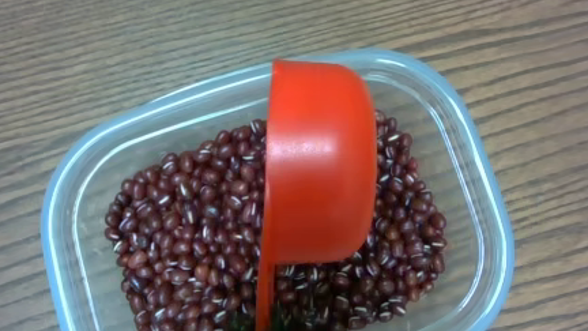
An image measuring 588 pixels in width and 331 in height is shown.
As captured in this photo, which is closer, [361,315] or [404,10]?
[361,315]

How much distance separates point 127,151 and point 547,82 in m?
0.223

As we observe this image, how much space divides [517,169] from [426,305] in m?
0.108

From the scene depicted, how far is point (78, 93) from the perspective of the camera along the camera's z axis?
0.741 ft

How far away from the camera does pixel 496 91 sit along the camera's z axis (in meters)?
0.245

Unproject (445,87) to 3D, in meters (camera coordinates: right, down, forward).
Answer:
(0.055, -0.028, 0.163)

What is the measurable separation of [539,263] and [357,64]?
152 mm

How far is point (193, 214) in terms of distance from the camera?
17.0cm

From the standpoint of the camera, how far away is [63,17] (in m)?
0.232

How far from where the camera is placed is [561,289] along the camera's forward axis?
0.757ft

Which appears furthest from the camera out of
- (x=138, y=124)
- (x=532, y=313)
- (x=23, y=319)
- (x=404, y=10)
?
(x=404, y=10)

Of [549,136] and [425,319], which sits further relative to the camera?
[549,136]

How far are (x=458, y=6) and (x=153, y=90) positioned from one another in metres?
0.174

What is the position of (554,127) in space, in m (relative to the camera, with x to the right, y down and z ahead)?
(0.142, -0.021, 0.245)

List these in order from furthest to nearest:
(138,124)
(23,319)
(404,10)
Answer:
(404,10) > (23,319) > (138,124)

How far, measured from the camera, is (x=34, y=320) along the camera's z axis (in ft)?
0.678

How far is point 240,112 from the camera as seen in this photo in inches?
6.65

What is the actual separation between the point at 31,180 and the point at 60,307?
0.102m

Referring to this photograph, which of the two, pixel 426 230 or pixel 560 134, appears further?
pixel 560 134

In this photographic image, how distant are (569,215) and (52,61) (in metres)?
0.284

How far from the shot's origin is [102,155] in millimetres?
153

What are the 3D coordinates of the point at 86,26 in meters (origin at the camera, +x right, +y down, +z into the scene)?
(-0.110, -0.074, 0.232)

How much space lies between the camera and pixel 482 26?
0.251m
